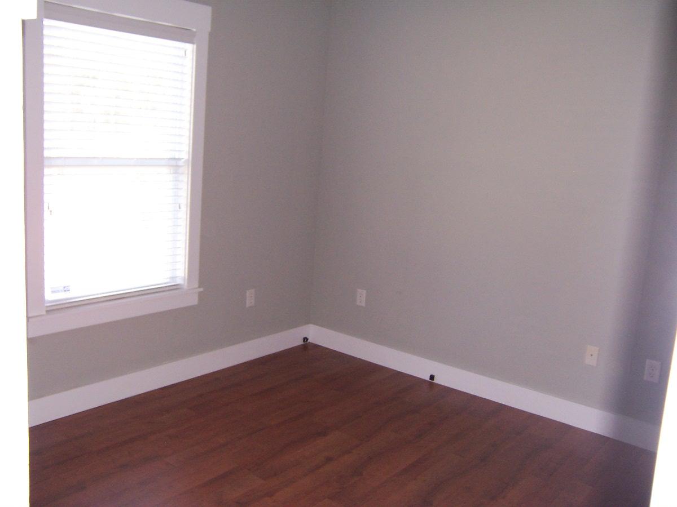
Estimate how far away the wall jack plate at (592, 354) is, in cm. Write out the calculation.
Edge pixels: (593, 345), (589, 365)
True span ≈ 11.2 cm
Span in pixels = √((593 − 589)² + (365 − 345)²) = 20 px
Focal length ≈ 640 px
Depth = focal length × true span / span in pixels = 640 × 11.2 / 20 = 358.4 cm
